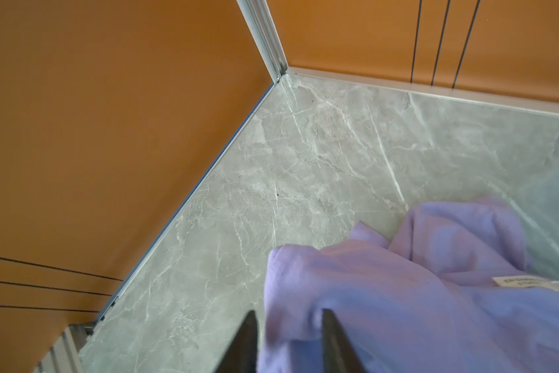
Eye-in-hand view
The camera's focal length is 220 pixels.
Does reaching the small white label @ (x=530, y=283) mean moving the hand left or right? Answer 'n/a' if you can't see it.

right

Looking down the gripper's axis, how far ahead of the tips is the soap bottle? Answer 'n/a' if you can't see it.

n/a

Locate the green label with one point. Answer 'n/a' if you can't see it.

n/a

